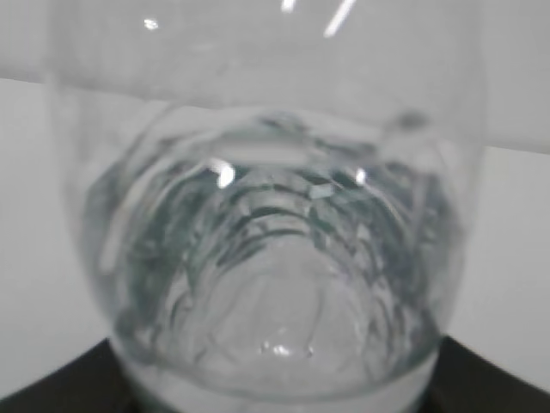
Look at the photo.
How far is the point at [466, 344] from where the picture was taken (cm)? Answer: It's roughly 23.7 centimeters from the lens.
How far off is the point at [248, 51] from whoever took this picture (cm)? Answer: Close to 36.3 centimeters.
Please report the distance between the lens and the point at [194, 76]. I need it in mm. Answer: Somewhere near 375 millimeters.
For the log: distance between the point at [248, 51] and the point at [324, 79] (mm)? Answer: About 70 millimeters.
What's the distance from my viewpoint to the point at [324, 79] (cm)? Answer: Roughly 37.1 centimeters from the viewpoint.
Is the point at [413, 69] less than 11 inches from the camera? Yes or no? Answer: No
